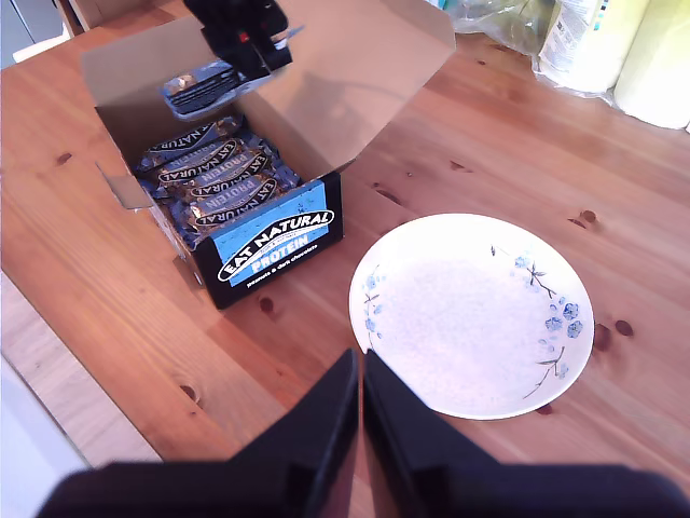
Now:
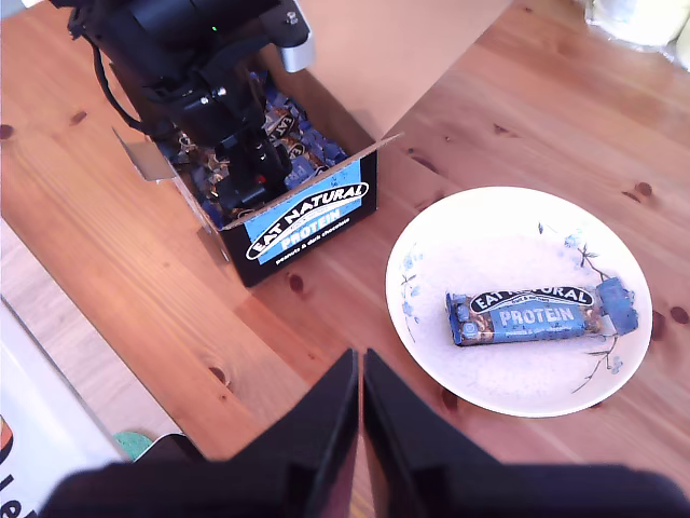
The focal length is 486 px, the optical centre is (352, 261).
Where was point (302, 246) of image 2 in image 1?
[272, 270]
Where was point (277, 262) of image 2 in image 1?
[248, 285]
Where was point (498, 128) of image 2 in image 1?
[454, 165]
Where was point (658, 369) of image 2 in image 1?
[605, 377]
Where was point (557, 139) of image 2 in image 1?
[509, 174]
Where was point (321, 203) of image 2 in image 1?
[290, 228]
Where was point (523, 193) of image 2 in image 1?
[475, 219]
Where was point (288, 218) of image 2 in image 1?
[258, 241]
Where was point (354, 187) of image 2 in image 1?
[320, 214]
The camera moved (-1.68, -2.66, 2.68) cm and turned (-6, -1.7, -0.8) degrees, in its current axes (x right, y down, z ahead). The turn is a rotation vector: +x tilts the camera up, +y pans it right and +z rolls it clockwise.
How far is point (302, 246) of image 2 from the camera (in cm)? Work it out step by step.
Match in image 1: (272, 270)
Lens distortion: small
Corrected for the turn = (272, 270) rotated by (6, 1.7, 0.8) degrees = (287, 218)
Disparity in y = 218 − 246 = -28 px
Pixels from centre = 218 − 261 = -43 px
Depth = (focal length × move down − pixels from centre × move ahead) / disparity = (486 × (-2.66) − (-43) × 2.68) / (-28) = (-1292.76 − (-115.24)) / (-28) = -1177.52 / (-28) = 42.1 cm
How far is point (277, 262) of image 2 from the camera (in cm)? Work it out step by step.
Match in image 1: (248, 285)
Lens distortion: small
Corrected for the turn = (248, 285) rotated by (6, 1.7, 0.8) degrees = (263, 233)
Disparity in y = 233 − 262 = -29 px
Pixels from centre = 233 − 261 = -28 px
Depth = (focal length × move down − pixels from centre × move ahead) / disparity = (486 × (-2.66) − (-28) × 2.68) / (-29) = (-1292.76 − (-75.04)) / (-29) = -1217.72 / (-29) = 42.0 cm
